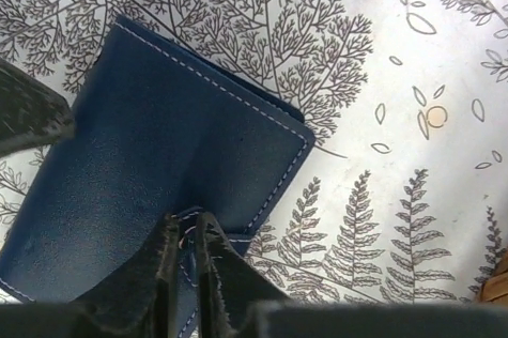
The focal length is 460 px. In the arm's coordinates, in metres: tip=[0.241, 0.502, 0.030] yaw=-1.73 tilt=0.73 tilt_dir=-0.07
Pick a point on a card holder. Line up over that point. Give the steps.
Card holder: pixel (190, 144)
Going straight down, the gripper lands at: (193, 207)
Error right in the image: about 0.001 m
Error up in the image: about 0.025 m
Image right, in the arm's axes = (cos(yaw), sin(yaw)) = (cos(-1.73), sin(-1.73)) = (-0.159, -0.987)
Image up, in the arm's axes = (-sin(yaw), cos(yaw)) = (0.987, -0.159)
Move = error right * image right + error up * image up = 0.001 * (-0.159, -0.987) + 0.025 * (0.987, -0.159) = (0.025, -0.005) m
New position = tip + move = (0.241, 0.502) + (0.025, -0.005) = (0.266, 0.497) m
Length of the move = sqrt(0.025^2 + (-0.005)^2) = 0.025 m
Lined up before moving (within 0.02 m)? 0.025 >= 0.02, so no
